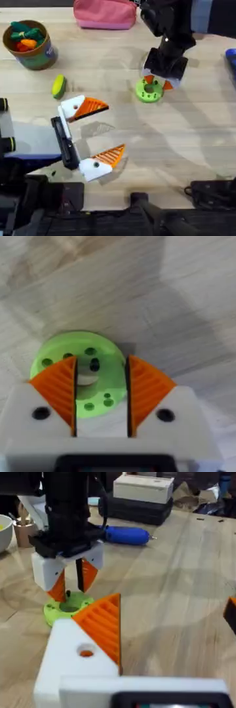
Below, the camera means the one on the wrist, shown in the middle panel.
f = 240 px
**The spot at pixel [41, 410] is how far from the spot at pixel [31, 282]? Measure in cm. Number only.**
10.9

**Who is nearer to the camera, the spot at pixel [181, 366] or the spot at pixel [134, 303]?**
spot at pixel [134, 303]

**Distance of the spot at pixel [229, 255] from the lens? Measure in cm. Number only.**
18.4

